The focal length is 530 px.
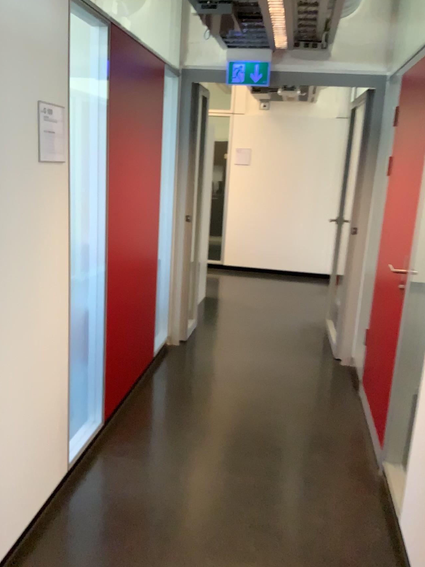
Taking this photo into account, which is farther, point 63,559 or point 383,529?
point 383,529

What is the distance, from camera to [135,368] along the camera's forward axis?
351cm

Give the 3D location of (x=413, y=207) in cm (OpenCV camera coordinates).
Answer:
(99, -37, 262)

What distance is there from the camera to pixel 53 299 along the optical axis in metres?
2.16

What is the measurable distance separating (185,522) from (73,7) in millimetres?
2295

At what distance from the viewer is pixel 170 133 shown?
3.92 metres

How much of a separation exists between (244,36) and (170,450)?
8.22 feet

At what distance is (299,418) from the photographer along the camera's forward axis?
3.30m

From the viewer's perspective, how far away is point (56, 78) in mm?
2003

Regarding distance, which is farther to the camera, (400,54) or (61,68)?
(400,54)

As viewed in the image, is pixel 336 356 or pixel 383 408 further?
pixel 336 356

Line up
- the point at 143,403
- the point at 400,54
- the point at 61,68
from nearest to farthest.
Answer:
the point at 61,68 < the point at 143,403 < the point at 400,54

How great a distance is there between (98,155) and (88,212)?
0.98 feet

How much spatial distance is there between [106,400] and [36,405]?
3.04 feet

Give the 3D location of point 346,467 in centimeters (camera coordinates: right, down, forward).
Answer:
(69, 96, 278)

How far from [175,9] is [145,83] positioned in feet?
3.63

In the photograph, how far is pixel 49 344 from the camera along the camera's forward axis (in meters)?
2.15

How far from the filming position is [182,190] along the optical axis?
166 inches

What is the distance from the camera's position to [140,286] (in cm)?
346

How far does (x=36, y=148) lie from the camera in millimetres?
1883

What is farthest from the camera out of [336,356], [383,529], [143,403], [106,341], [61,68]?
[336,356]

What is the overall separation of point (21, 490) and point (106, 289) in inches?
43.1

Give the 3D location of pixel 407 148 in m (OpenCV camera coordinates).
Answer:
(1.00, -0.69, 2.71)
